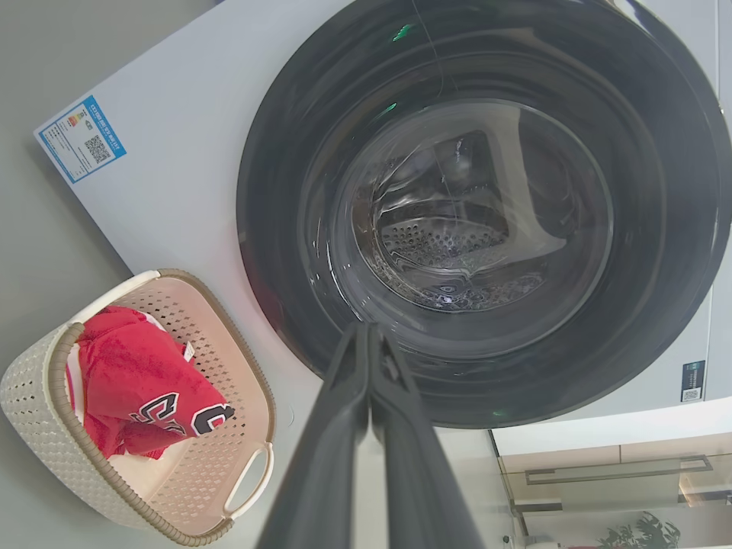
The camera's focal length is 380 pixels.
**Of the spot at pixel (75, 242) and the spot at pixel (264, 202), which lies nearer to the camera?**
The spot at pixel (264, 202).

**what is distance of the basket to the camera
In inches, please.**
11.4 inches.

**The spot at pixel (402, 194) is how far from the camera? In inches, please.**
15.1 inches.

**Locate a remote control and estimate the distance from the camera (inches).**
The camera can't see the remote control from here.

**is the camera less than 20 inches away from the door seen at (652, 251)
Return a boolean.**
True

